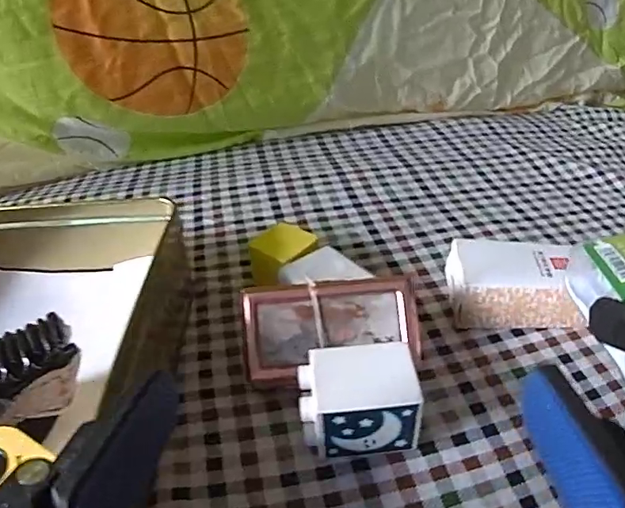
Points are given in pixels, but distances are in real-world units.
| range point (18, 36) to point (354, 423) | 0.35 metres. |
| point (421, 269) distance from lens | 0.27 metres. |
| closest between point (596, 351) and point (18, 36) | Point (596, 351). |
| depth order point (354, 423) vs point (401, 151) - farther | Point (401, 151). |
